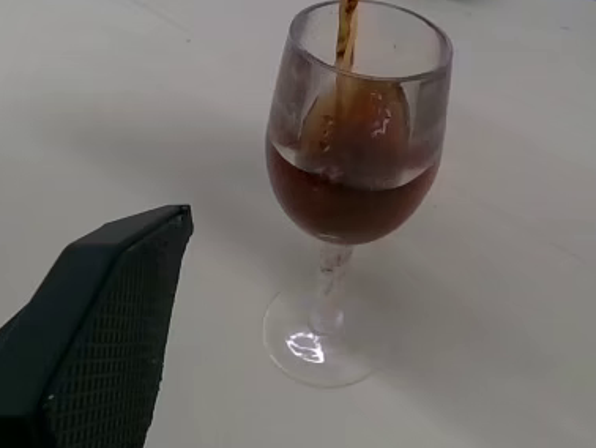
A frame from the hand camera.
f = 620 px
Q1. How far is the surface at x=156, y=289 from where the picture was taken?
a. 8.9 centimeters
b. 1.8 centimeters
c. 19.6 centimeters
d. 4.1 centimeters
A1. a.

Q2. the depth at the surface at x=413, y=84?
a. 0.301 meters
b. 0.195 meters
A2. b.

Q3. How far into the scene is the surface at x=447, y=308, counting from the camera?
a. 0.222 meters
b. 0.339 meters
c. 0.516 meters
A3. b.

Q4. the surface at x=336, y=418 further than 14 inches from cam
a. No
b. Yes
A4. a.

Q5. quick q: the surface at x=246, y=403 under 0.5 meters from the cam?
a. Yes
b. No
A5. a.

